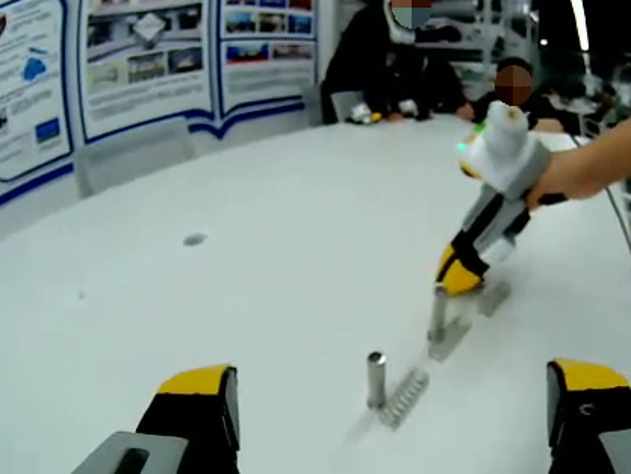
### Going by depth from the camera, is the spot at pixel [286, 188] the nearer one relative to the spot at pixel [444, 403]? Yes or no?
No

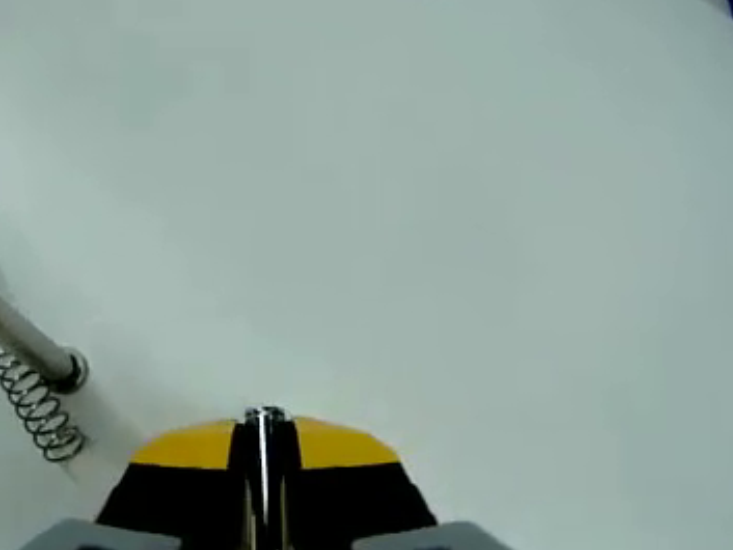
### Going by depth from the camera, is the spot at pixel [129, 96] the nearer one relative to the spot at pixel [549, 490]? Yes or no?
No

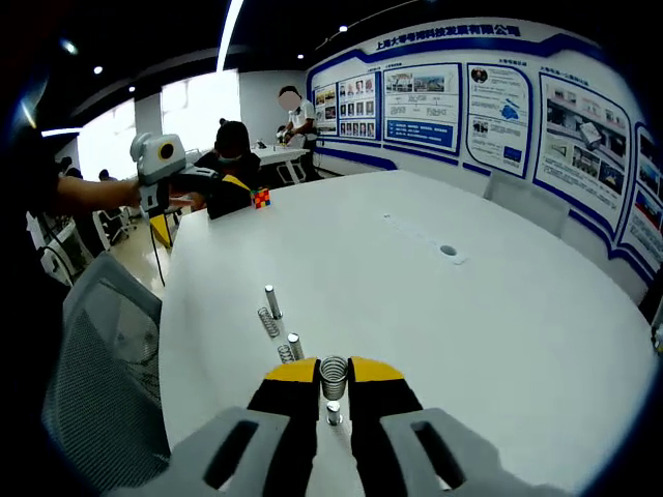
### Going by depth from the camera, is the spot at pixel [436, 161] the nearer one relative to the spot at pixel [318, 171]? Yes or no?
Yes

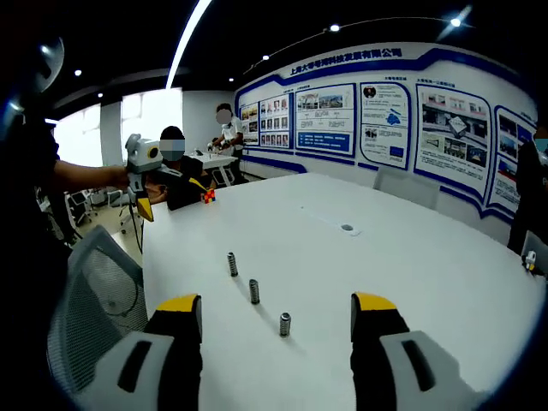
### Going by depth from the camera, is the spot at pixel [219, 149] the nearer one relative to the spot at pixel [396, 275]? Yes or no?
No

